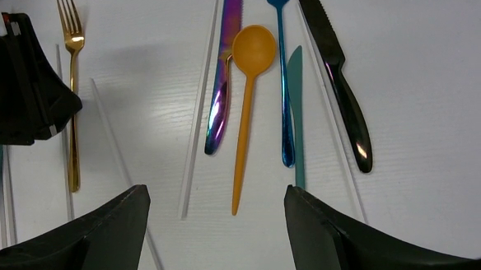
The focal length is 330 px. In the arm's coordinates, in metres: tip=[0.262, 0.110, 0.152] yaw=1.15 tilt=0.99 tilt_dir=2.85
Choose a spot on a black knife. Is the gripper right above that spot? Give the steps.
Black knife: pixel (334, 67)
Spot straight below the gripper: (251, 190)
Gap right in the image ≈ 0.077 m
Gap up in the image ≈ 0.109 m
Image right, in the arm's axes = (cos(yaw), sin(yaw)) = (cos(1.15), sin(1.15)) = (0.408, 0.913)
Image up, in the arm's axes = (-sin(yaw), cos(yaw)) = (-0.913, 0.408)
Move = gap right × image right + gap up × image up = 0.077 × (0.408, 0.913) + 0.109 × (-0.913, 0.408) = (-0.068, 0.115) m
Goal = tip + move = (0.262, 0.110) + (-0.068, 0.115) = (0.194, 0.225) m
Length of the move = √((-0.068)² + 0.115²) = 0.134 m
Lined up (within 0.02 m)? 0.134 ≥ 0.02, so no
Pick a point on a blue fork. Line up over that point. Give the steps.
Blue fork: pixel (282, 58)
Spot straight below the gripper: (251, 190)
Gap right in the image ≈ 0.031 m
Gap up in the image ≈ 0.121 m
Image right, in the arm's axes = (cos(yaw), sin(yaw)) = (cos(1.15), sin(1.15)) = (0.408, 0.913)
Image up, in the arm's axes = (-sin(yaw), cos(yaw)) = (-0.913, 0.408)
Move = gap right × image right + gap up × image up = 0.031 × (0.408, 0.913) + 0.121 × (-0.913, 0.408) = (-0.098, 0.078) m
Goal = tip + move = (0.262, 0.110) + (-0.098, 0.078) = (0.164, 0.188) m
Length of the move = √((-0.098)² + 0.078²) = 0.125 m
Lined up to begin with (within 0.02 m)? 0.125 ≥ 0.02, so no
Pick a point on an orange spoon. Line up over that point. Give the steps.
Orange spoon: pixel (245, 100)
Spot straight below the gripper: (251, 190)
Gap right in the image ≈ -0.003 m
Gap up in the image ≈ 0.082 m
Image right, in the arm's axes = (cos(yaw), sin(yaw)) = (cos(1.15), sin(1.15)) = (0.408, 0.913)
Image up, in the arm's axes = (-sin(yaw), cos(yaw)) = (-0.913, 0.408)
Move = gap right × image right + gap up × image up = -0.003 × (0.408, 0.913) + 0.082 × (-0.913, 0.408) = (-0.076, 0.031) m
Goal = tip + move = (0.262, 0.110) + (-0.076, 0.031) = (0.186, 0.141) m
Length of the move = √((-0.076)² + 0.031²) = 0.082 m
Lined up to begin with (within 0.02 m)? 0.082 ≥ 0.02, so no
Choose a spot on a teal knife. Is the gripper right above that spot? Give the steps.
Teal knife: pixel (294, 107)
Spot straight below the gripper: (251, 190)
Gap right in the image ≈ 0.041 m
Gap up in the image ≈ 0.075 m
Image right, in the arm's axes = (cos(yaw), sin(yaw)) = (cos(1.15), sin(1.15)) = (0.408, 0.913)
Image up, in the arm's axes = (-sin(yaw), cos(yaw)) = (-0.913, 0.408)
Move = gap right × image right + gap up × image up = 0.041 × (0.408, 0.913) + 0.075 × (-0.913, 0.408) = (-0.052, 0.068) m
Goal = tip + move = (0.262, 0.110) + (-0.052, 0.068) = (0.210, 0.178) m
Length of the move = √((-0.052)² + 0.068²) = 0.086 m
Lined up (within 0.02 m)? 0.086 ≥ 0.02, so no
